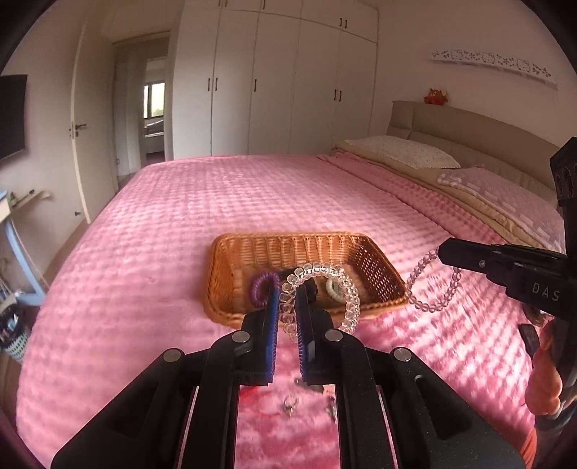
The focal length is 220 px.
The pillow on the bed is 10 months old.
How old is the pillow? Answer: The pillow is 10 months old.
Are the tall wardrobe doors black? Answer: No, they're white.
Checking: how far is point [222, 192] from my camera right now (inches)? Just the number. Answer: 27.9
Determine whether the wicker basket at [231, 260] is located at a distance greater than 7in from the camera. Answer: yes
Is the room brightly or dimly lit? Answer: Fairly brightly lit.
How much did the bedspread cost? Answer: Can't tell from the photo.
What depth would a depth sensor at the camera report for point [456, 242] (inches)? Just the number. Answer: 5.2
